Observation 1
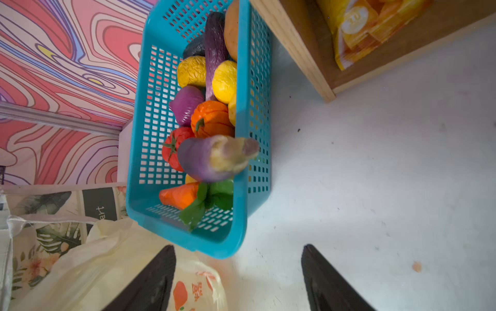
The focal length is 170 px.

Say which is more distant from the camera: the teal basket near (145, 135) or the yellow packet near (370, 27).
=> teal basket
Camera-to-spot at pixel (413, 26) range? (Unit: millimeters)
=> 144
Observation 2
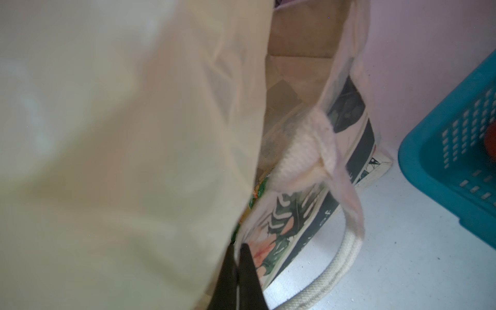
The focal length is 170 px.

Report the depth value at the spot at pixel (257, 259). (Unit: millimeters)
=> 120
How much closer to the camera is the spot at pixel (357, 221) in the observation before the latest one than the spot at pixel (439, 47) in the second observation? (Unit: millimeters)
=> 77
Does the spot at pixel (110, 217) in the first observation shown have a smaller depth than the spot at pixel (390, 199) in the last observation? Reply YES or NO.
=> NO
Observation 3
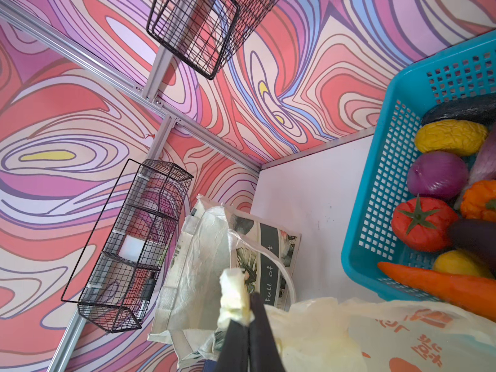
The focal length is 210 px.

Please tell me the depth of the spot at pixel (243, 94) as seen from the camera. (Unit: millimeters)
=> 564
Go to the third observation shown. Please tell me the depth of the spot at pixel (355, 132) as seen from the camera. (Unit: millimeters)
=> 549
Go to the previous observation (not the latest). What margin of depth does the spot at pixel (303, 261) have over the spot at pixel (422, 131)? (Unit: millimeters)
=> 117
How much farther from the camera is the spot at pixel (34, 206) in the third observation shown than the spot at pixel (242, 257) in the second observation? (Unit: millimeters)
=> 420
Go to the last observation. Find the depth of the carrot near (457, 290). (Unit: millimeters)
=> 227
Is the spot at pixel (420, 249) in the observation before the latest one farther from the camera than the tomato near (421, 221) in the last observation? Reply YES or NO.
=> NO
